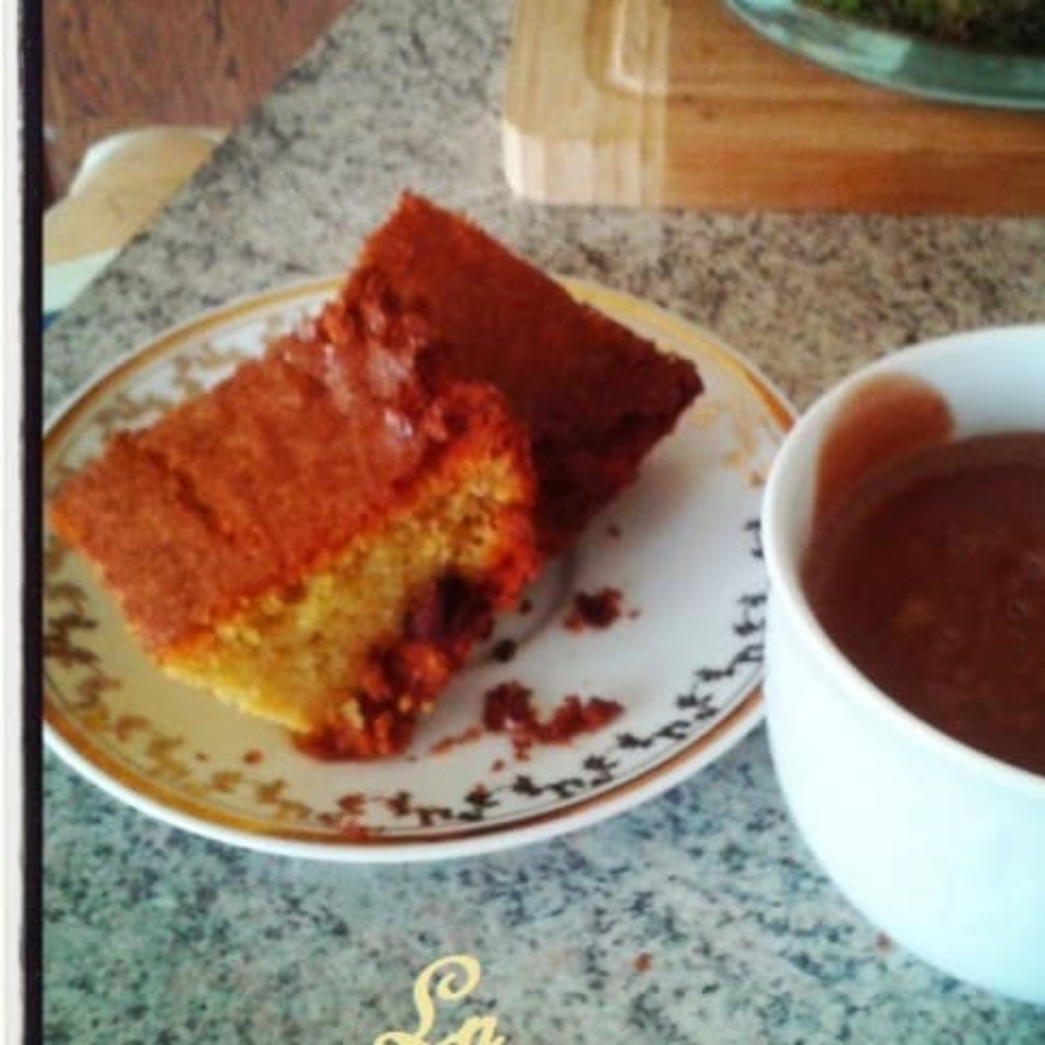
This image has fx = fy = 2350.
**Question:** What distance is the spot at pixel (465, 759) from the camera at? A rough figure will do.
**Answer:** 45 cm

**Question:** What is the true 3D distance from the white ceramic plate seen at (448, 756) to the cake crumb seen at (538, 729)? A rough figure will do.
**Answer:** 2 cm

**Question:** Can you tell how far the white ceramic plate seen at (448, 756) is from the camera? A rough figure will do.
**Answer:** 45 cm

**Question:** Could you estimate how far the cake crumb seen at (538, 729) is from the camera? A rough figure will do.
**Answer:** 46 cm

